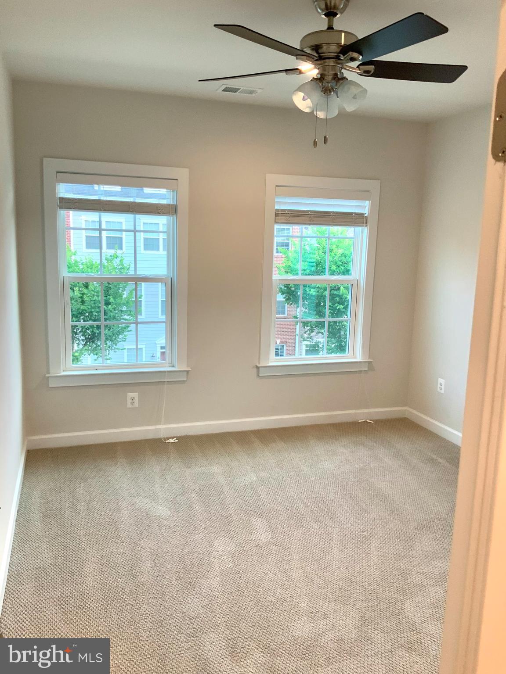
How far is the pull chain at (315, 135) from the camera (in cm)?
265.2
